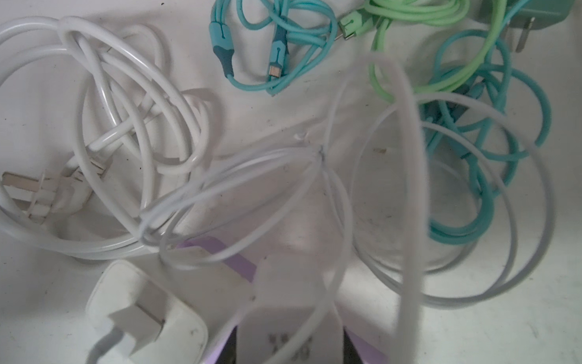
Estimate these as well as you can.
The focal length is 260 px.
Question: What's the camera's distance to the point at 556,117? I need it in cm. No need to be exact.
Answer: ~17 cm

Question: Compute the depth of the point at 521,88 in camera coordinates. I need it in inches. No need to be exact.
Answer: ~7 in

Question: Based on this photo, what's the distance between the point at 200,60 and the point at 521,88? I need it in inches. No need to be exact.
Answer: ~9 in

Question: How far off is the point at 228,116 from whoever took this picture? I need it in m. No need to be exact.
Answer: ~0.19 m

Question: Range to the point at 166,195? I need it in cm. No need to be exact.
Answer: ~19 cm

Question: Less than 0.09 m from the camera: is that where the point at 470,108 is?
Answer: no

